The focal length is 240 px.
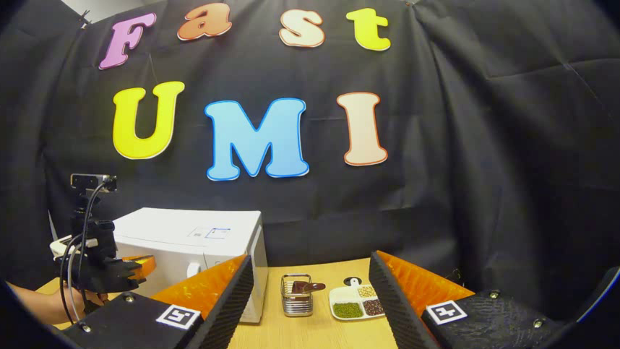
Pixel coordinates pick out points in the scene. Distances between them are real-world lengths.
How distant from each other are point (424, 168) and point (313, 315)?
2.348 ft

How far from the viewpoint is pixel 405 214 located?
0.847 m

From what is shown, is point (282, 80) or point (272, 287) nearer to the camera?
point (272, 287)

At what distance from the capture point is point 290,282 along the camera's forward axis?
1.693 feet

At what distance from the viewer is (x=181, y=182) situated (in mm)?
712

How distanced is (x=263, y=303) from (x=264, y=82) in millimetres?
800

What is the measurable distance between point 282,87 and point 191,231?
60.9 cm

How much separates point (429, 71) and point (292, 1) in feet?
2.360

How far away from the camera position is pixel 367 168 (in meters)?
0.824

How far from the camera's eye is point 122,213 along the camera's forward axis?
2.188ft

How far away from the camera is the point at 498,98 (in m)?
0.561

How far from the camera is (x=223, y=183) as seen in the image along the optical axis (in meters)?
0.741

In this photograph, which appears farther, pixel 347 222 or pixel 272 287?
pixel 347 222

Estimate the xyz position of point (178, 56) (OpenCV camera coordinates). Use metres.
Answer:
(-0.516, -0.509, 0.684)

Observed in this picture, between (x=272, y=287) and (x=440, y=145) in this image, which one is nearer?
(x=272, y=287)

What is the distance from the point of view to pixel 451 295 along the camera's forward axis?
0.084 meters

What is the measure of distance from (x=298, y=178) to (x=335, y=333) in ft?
1.822

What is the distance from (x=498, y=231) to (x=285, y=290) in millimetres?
730

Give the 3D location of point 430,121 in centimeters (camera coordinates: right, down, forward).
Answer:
(49.0, -23.6, 82.9)

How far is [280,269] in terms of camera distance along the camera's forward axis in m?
0.728

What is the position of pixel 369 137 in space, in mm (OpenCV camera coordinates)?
(221, -153, 826)
